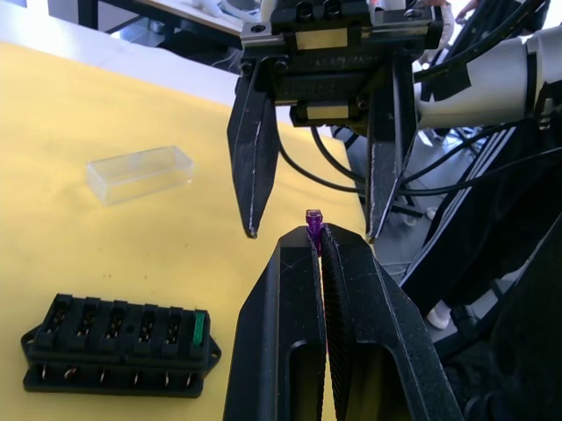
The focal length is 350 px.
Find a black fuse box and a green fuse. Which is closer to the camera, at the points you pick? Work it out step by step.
Black fuse box: at (94, 346), depth ≈ 18.3 cm
Green fuse: at (199, 316), depth ≈ 20.7 cm
Depths: 18.3 < 20.7
Closer to the camera: black fuse box
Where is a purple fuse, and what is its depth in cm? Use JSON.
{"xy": [313, 214], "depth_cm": 9.8}
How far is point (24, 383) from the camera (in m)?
0.178
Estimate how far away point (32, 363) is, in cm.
17.8
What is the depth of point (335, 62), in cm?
14.8
